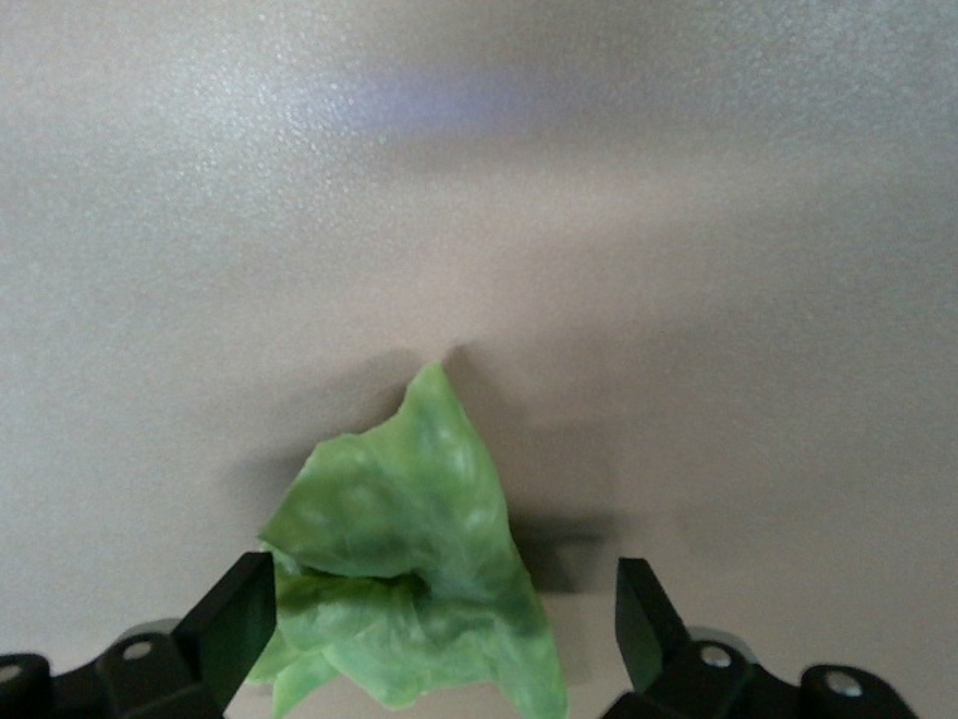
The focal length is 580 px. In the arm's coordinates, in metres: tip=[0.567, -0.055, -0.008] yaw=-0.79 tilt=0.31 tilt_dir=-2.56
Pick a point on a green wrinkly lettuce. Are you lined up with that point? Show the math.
Green wrinkly lettuce: pixel (407, 595)
Going straight down, the gripper lands at: (447, 585)
Error right in the image ≈ -0.009 m
Error up in the image ≈ 0.010 m
Image right, in the arm's axes = (cos(yaw), sin(yaw)) = (cos(-0.79), sin(-0.79)) = (0.704, -0.710)
Image up, in the arm's axes = (-sin(yaw), cos(yaw)) = (0.710, 0.704)
Move = error right × image right + error up × image up = -0.009 × (0.704, -0.710) + 0.010 × (0.710, 0.704) = (0.001, 0.013) m
Goal = tip + move = (0.567, -0.055) + (0.001, 0.013) = (0.568, -0.042) m
Distance to move = √(0.001² + 0.013²) = 0.013 m
Lined up (within 0.02 m)? 0.013 < 0.02, so yes
